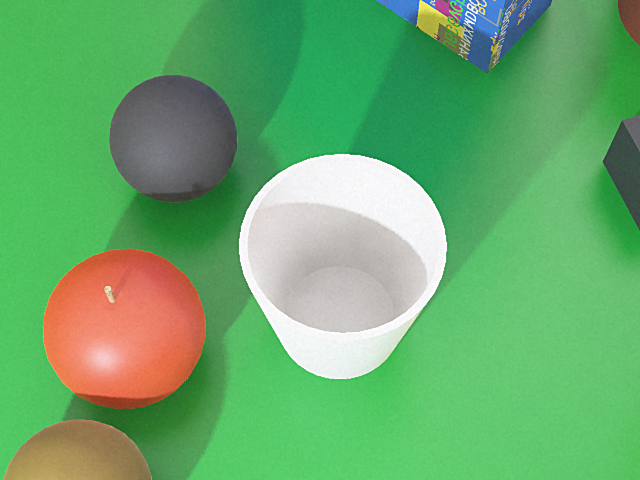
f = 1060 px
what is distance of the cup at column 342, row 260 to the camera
0.468 meters
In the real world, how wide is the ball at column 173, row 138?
0.055 meters
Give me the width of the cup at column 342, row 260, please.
0.077 meters
